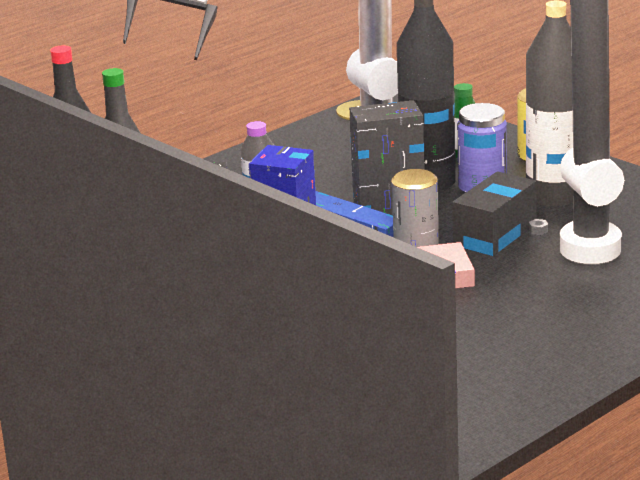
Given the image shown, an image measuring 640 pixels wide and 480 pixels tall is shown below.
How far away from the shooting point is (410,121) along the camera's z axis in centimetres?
265.9

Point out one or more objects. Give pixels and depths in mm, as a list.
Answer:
- bottle [549,106]: 2657 mm
- nut [538,227]: 2636 mm

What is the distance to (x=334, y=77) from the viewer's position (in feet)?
17.877

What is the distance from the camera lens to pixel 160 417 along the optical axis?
246.2 cm

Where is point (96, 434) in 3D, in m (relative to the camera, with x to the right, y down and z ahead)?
(-0.330, 0.287, 2.618)

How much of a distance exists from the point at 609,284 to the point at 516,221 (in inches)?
7.71

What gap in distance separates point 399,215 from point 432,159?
0.242m

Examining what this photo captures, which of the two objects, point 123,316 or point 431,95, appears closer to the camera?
point 123,316

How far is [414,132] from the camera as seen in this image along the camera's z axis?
2.668m

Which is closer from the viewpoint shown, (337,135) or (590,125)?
(590,125)

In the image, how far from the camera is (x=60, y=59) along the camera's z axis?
2580mm

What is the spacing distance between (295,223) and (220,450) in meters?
0.436

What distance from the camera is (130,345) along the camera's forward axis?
2.456m

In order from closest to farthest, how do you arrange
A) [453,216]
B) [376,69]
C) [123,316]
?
[123,316]
[453,216]
[376,69]

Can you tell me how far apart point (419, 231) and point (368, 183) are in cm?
16.8

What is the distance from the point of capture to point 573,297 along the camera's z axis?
8.079ft

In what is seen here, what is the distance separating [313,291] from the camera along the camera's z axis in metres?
2.096

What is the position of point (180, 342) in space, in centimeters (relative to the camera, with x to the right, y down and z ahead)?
(-18.5, 13.6, 235.6)
